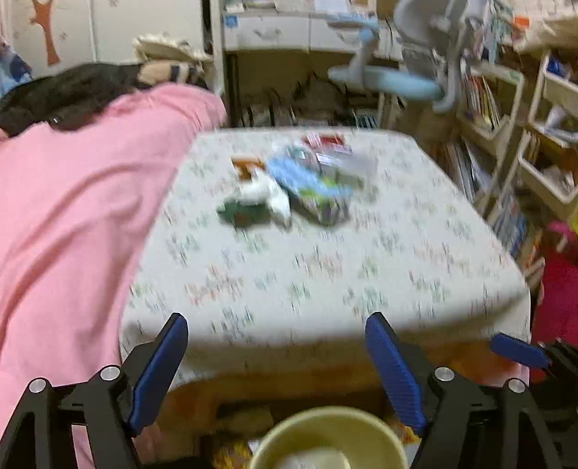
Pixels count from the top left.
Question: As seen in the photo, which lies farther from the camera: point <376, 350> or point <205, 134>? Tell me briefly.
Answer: Point <205, 134> is the more distant one.

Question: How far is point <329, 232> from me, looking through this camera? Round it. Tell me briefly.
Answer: Around 35 cm.

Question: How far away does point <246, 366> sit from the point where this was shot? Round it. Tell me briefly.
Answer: That's 27 cm.

